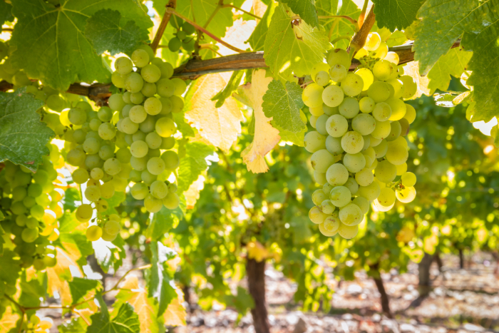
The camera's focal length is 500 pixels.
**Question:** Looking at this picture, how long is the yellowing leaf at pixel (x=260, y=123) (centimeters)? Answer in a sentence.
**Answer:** The real-world length of the yellowing leaf at pixel (x=260, y=123) comes to approximately 8.1 cm.

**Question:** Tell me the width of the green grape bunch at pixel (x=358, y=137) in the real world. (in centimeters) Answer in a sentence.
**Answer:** The real-world width of the green grape bunch at pixel (x=358, y=137) is close to 6.0 cm.

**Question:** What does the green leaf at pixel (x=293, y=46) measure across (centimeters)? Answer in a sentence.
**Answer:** The green leaf at pixel (x=293, y=46) has a width of 5.1 cm.

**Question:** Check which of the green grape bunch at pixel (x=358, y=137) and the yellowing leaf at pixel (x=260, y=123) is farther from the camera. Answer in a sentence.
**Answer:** Between the green grape bunch at pixel (x=358, y=137) and the yellowing leaf at pixel (x=260, y=123), the more distant from the lens is the yellowing leaf.

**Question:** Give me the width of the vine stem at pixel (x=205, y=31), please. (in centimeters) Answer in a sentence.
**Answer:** The vine stem at pixel (x=205, y=31) measures 0.3 cm across.

